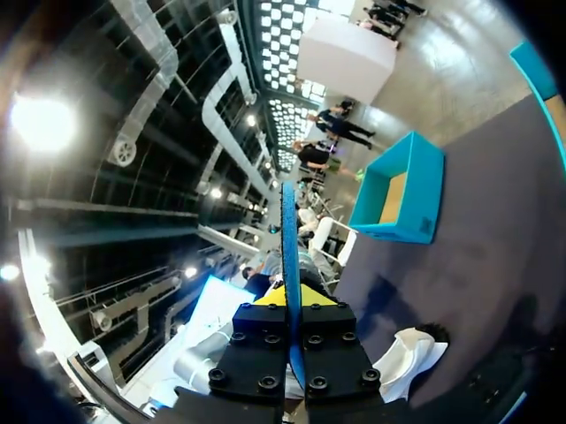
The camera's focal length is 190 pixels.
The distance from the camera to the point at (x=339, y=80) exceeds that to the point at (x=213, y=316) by 2.56 metres.
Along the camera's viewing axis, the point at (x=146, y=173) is 3.68 metres out.
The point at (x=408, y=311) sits 0.39 metres from the camera.
